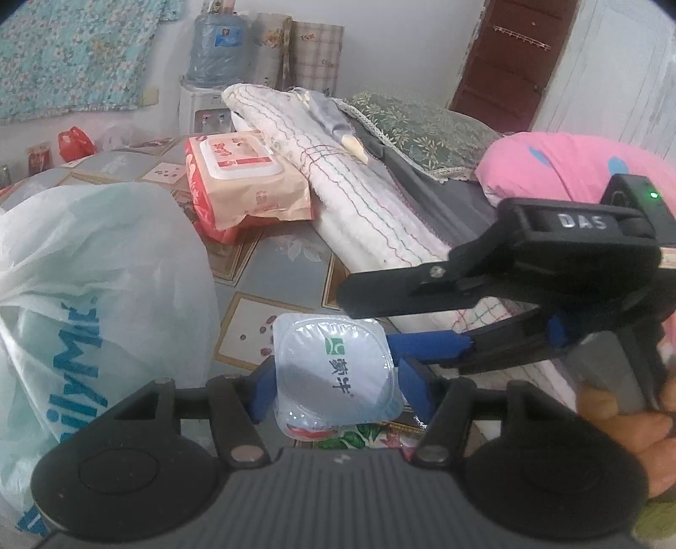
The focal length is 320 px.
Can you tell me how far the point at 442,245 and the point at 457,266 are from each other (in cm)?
19.5

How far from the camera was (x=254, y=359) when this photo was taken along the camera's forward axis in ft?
0.697

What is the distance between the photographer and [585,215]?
0.078m

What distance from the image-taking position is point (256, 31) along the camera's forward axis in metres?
1.182

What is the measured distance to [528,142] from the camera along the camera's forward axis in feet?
1.484

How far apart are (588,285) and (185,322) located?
0.174 metres

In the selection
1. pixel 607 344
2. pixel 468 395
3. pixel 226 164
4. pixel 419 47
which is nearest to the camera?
pixel 468 395

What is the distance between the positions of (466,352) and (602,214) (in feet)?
0.339

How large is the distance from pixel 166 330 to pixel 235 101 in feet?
1.477

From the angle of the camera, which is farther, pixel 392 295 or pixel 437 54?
pixel 437 54

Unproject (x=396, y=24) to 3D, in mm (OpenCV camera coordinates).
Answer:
(382, -1819, 1592)

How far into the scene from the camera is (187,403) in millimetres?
84

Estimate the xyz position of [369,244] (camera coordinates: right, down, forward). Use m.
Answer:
(0.025, -0.040, 0.278)

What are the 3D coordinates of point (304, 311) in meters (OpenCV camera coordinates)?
(-0.029, 0.018, 0.256)

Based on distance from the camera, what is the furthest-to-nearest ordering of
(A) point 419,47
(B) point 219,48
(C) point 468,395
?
(A) point 419,47, (B) point 219,48, (C) point 468,395

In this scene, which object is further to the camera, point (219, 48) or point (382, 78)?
point (382, 78)

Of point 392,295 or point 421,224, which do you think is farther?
point 421,224

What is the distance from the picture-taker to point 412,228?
289 millimetres

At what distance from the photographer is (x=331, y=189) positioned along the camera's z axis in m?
0.305

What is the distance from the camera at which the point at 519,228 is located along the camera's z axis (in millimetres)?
78

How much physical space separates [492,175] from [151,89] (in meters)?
1.695

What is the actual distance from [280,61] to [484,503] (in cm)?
187.7

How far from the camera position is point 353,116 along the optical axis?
50.8 centimetres
